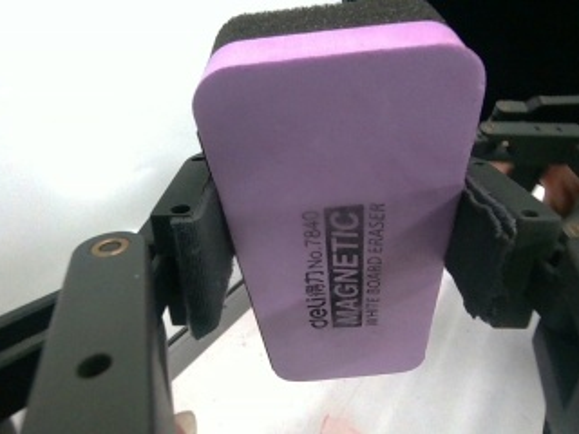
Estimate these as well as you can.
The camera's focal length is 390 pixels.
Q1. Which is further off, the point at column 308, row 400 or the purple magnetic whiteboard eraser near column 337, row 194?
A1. point at column 308, row 400

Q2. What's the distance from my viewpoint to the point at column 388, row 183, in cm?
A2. 8.7

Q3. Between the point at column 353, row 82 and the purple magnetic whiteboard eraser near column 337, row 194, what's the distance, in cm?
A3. 2.6

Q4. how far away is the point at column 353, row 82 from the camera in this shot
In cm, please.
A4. 7.2

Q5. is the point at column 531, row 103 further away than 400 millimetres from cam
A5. no

